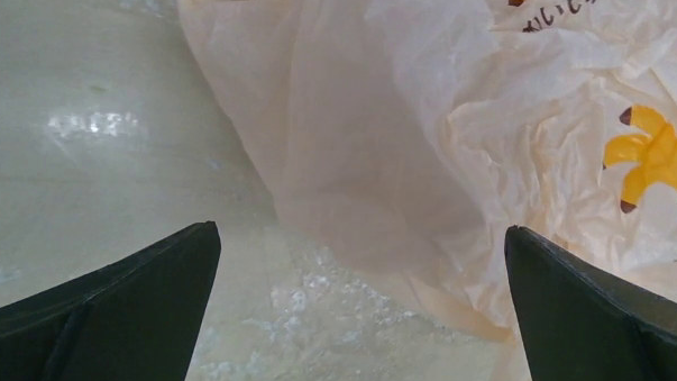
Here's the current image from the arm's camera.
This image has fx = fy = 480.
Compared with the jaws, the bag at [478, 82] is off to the right.
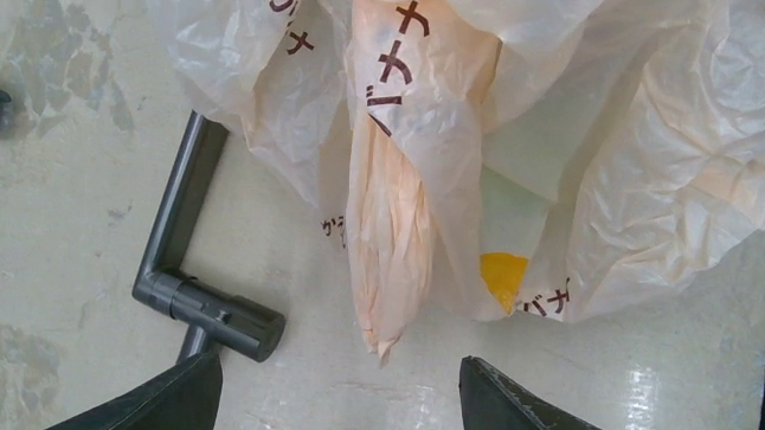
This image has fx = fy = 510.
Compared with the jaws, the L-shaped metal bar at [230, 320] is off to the left.
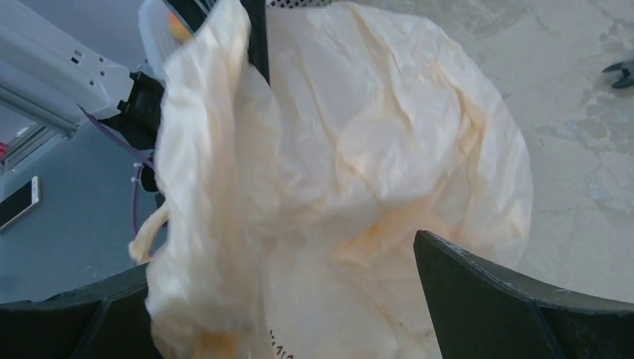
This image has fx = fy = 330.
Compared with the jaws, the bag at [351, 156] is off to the right.
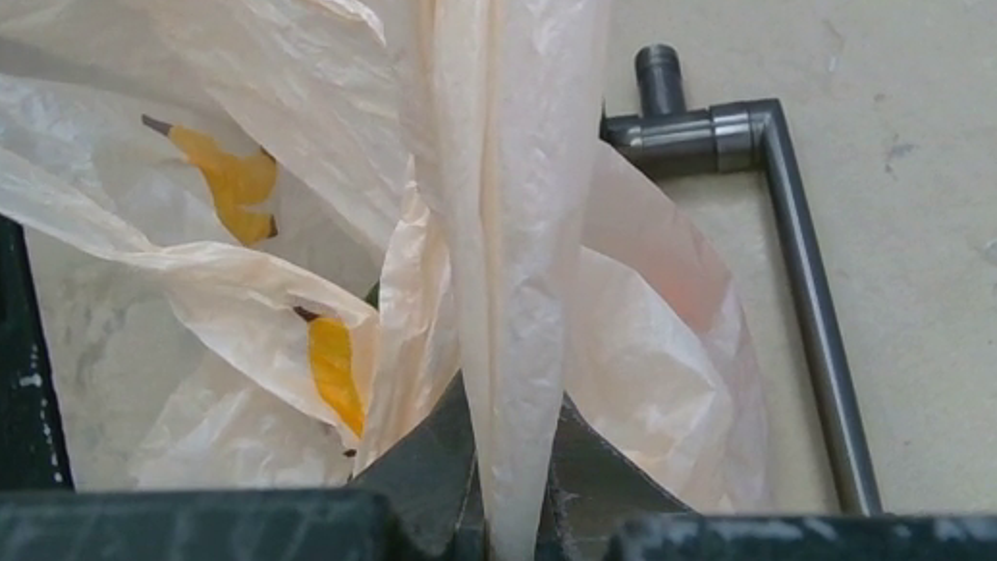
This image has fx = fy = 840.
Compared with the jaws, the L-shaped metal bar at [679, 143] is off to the right.
